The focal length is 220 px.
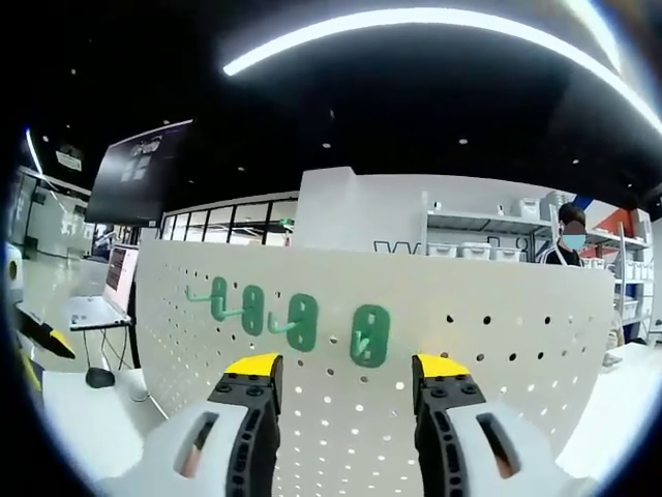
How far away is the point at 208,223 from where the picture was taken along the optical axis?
4.505 m

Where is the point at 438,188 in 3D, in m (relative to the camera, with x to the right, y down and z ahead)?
(1.222, -0.849, 2.566)

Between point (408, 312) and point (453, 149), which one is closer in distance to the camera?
point (408, 312)

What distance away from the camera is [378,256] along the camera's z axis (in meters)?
0.147

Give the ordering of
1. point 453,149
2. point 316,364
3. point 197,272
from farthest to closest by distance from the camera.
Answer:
1. point 453,149
2. point 197,272
3. point 316,364

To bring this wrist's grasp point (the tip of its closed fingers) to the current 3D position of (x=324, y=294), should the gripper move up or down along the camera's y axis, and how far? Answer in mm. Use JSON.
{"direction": "up", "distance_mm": 27}

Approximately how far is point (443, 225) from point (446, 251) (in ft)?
1.554

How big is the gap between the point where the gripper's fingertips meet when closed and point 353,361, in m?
0.025

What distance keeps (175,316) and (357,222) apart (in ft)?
8.833

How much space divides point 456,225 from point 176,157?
248.1cm

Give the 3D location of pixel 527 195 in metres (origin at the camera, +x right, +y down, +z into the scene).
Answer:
(2.483, -0.805, 2.111)

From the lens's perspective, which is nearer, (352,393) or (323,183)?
(352,393)

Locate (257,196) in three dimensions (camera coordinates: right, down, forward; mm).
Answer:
(-1742, -1174, 4059)

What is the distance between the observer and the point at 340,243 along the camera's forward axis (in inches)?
109.49

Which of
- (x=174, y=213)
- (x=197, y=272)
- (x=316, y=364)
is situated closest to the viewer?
(x=316, y=364)

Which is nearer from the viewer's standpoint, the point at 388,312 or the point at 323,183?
the point at 388,312

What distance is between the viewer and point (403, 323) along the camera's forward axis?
0.135 metres

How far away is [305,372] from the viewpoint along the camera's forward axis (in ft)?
0.500

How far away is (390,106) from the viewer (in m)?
1.835

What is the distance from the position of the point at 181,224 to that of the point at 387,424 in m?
6.581

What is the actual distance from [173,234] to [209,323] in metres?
6.683

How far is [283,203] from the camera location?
12.776 ft

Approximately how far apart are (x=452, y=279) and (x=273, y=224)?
160.99 inches

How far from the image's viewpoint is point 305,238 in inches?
114.48

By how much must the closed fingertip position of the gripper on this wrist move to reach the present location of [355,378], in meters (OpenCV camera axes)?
(-0.003, 0.033, 0.012)

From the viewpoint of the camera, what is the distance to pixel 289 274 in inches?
6.61

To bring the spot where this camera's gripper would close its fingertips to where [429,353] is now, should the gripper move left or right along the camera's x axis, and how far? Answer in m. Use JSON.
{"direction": "right", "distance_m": 0.045}
